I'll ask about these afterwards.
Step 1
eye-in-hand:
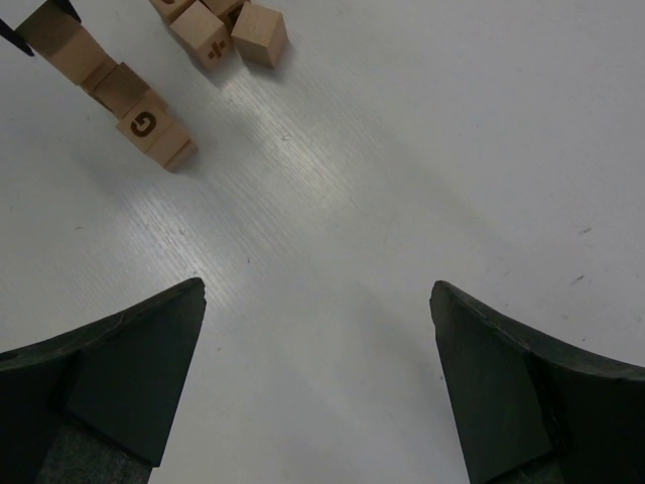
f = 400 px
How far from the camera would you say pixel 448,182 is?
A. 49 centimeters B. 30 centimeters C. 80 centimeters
B
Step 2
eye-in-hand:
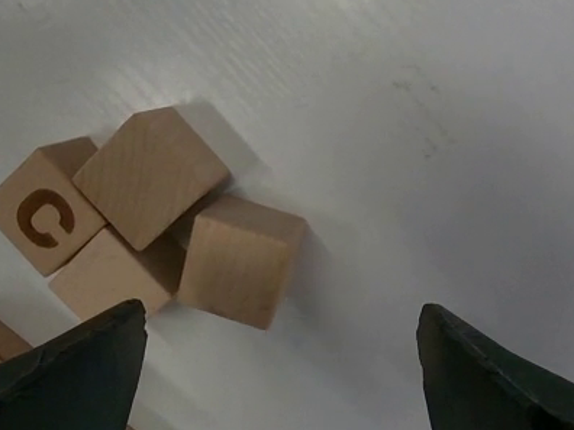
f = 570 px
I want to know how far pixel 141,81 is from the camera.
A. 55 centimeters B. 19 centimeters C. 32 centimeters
B
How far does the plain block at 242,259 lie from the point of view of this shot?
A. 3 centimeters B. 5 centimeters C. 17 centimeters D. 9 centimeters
C
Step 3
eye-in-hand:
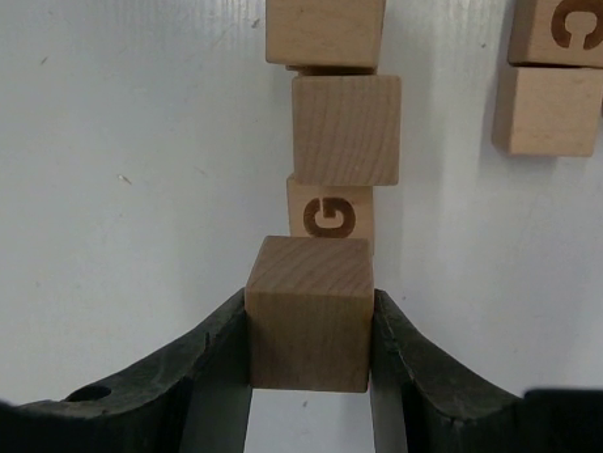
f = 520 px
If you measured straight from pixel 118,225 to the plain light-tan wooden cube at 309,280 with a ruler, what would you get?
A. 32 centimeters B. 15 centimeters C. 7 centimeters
B
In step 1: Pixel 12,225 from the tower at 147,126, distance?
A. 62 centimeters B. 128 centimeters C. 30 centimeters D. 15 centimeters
D
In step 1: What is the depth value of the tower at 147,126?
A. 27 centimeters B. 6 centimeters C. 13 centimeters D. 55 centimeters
A
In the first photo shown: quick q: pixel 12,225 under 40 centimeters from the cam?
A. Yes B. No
A
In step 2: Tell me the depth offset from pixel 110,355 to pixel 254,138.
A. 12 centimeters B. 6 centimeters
B
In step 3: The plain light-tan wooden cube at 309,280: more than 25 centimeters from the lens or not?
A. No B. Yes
A
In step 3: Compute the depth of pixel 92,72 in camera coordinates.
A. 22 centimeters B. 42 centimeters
A
